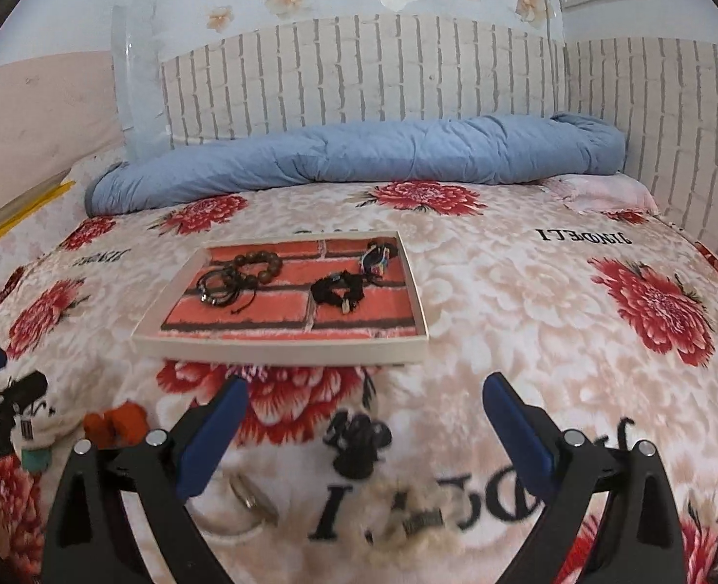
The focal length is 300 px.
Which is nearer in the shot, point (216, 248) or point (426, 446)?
point (426, 446)

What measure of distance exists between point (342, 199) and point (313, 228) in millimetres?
180

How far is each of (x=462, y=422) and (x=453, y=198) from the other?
558 millimetres

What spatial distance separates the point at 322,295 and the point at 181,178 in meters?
0.76

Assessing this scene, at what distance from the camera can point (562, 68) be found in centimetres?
82.3

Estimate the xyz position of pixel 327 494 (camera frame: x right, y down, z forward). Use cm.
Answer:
(-2.4, 14.8, 18.3)

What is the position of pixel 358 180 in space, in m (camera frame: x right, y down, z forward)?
(-0.001, -0.307, 0.790)

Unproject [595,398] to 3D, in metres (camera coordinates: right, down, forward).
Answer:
(0.228, 0.104, 0.209)

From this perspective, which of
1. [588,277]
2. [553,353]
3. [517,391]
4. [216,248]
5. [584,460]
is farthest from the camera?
[216,248]

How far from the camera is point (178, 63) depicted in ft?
2.81

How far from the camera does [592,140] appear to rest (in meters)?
0.62

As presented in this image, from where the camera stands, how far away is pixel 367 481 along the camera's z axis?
0.626 feet

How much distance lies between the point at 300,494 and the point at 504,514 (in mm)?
149

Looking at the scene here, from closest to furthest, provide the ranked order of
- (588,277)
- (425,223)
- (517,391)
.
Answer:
(517,391) < (588,277) < (425,223)

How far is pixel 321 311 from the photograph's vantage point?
0.35 meters

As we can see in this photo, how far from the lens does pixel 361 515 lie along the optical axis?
0.17 m

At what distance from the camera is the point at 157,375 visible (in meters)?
0.27

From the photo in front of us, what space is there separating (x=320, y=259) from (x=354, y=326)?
0.16 meters

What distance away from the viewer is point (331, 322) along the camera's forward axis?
33.8cm

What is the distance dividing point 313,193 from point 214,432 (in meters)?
0.72

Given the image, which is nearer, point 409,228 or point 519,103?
point 409,228

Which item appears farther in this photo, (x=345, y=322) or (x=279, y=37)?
(x=279, y=37)

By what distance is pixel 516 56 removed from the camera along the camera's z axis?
0.84m
